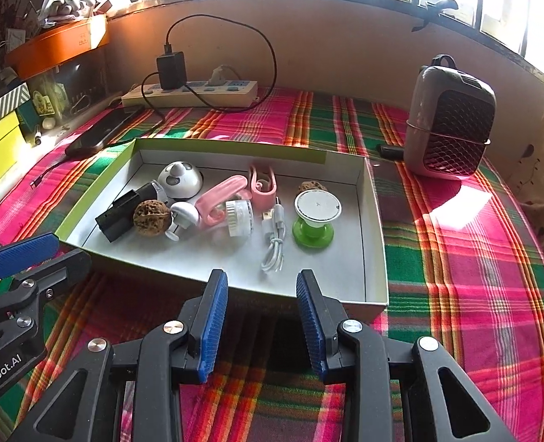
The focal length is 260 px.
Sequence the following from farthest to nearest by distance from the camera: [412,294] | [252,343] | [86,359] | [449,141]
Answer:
[449,141] > [412,294] > [252,343] > [86,359]

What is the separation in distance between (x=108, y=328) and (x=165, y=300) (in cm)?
4.8

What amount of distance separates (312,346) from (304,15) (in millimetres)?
494

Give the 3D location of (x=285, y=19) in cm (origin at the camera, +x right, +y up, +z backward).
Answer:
(2.9, 36.5, -36.6)

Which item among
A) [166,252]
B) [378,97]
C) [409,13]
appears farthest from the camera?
[378,97]

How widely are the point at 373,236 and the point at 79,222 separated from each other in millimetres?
239

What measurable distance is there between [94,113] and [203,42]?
0.914 feet

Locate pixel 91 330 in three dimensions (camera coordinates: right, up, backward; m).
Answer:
(-0.126, -0.080, -0.139)

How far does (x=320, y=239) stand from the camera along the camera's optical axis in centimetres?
19.8

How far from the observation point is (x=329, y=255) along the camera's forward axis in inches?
7.61

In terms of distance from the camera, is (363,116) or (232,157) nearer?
(232,157)

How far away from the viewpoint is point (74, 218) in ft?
0.563

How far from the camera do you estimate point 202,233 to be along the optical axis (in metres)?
0.204

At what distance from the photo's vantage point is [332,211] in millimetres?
180

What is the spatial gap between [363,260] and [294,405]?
0.382ft

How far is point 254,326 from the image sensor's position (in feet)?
0.508

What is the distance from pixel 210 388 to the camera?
0.411 feet

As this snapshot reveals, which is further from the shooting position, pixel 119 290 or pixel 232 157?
pixel 232 157

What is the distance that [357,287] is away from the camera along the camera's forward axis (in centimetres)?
17.4

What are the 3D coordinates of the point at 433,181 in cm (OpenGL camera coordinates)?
(19.8, 4.6, -27.0)

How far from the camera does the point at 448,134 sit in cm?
22.1

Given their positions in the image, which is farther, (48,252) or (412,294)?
(412,294)

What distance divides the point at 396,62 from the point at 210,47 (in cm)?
36.3
